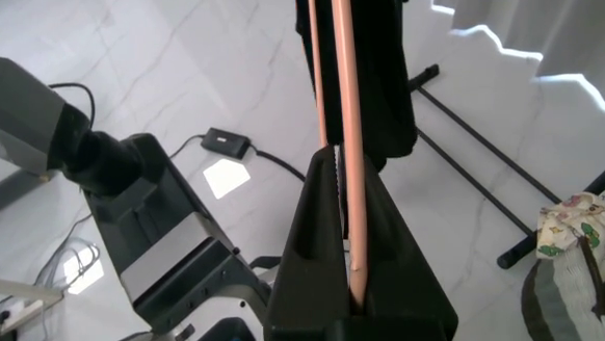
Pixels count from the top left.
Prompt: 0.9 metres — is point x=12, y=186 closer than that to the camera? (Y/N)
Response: N

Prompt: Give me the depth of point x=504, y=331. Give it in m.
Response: around 0.946 metres

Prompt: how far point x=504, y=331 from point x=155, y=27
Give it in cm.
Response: around 228.2 centimetres

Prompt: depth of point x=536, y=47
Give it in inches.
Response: around 51.9 inches

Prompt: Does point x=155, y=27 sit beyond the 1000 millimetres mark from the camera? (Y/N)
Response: Y

